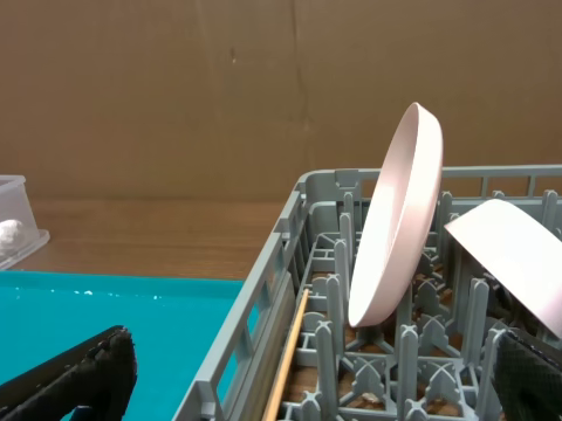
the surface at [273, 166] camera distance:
66 centimeters
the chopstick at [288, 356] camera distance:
30 centimeters
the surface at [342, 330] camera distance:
30 centimeters
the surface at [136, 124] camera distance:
69 centimeters
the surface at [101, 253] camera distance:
57 centimeters
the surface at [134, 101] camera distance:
68 centimeters
